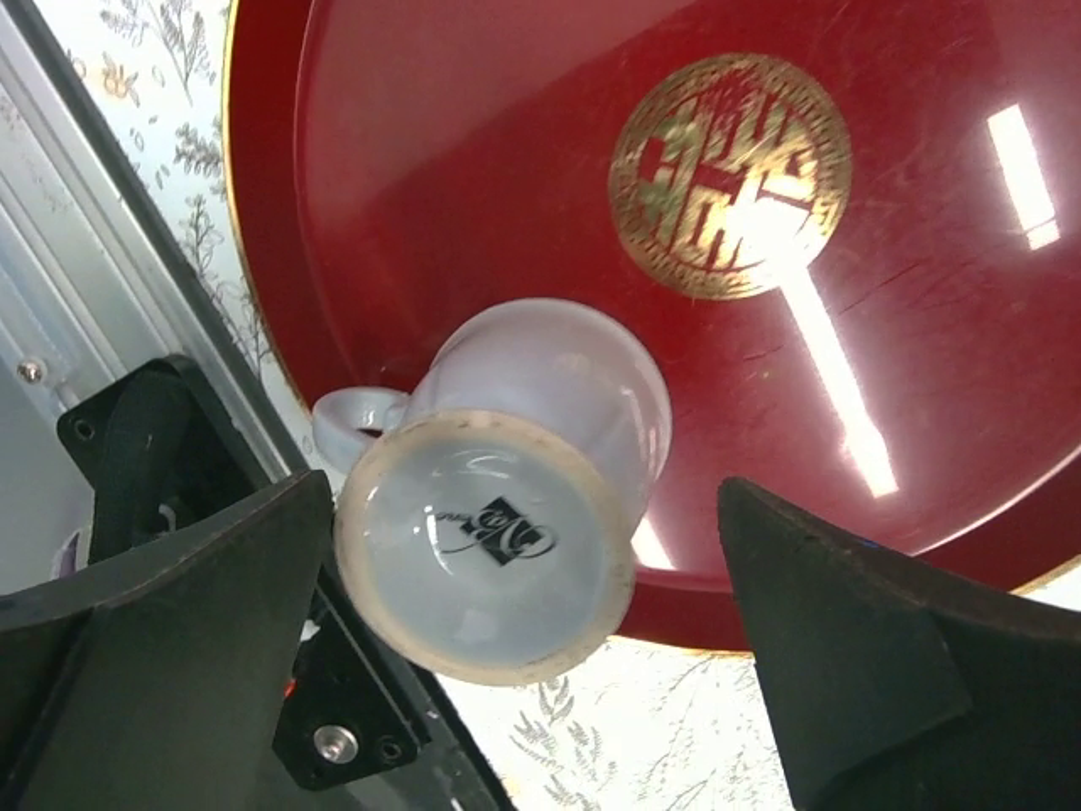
1. Where, left or right, would the gold emblem be in a left-right mirrored copy of the picture?
left
2. Would the handle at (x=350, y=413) survive a crop that discards the right half of the image?
yes
3. If I flick the handle sideways toward whichever left-or-right border of the image is closest, does it go right or left?
left
4. If the image is rotated 180 degrees, which side of the mug does the gold emblem end up on: left or right?
left
5. If detections are sorted by top-left-origin y in descending order, which comes first, the handle or the gold emblem?
the handle
